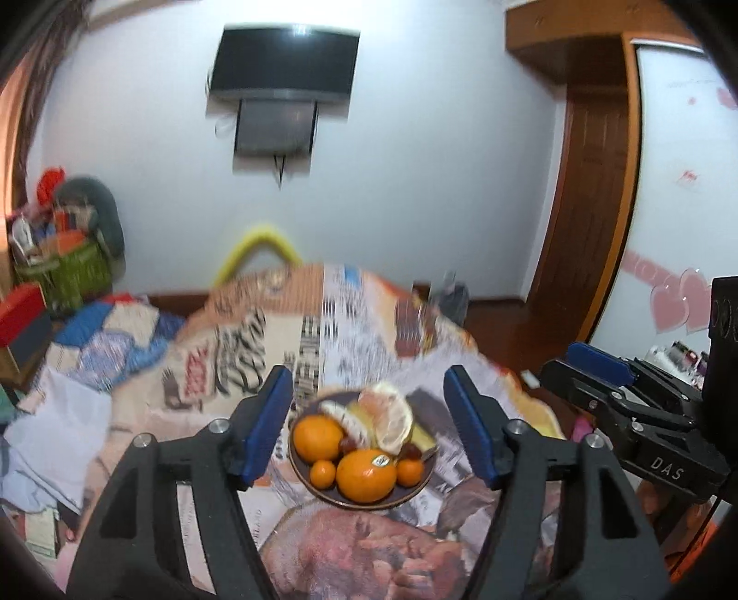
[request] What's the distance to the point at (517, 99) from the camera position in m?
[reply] 1.48m
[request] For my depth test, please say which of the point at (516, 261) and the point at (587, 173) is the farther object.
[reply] The point at (516, 261)
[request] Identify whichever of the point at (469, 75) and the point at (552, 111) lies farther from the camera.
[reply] The point at (552, 111)
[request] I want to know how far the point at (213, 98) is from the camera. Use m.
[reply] 1.02m
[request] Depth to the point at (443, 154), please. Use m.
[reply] 1.55m
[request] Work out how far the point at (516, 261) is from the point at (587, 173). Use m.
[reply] 0.98m
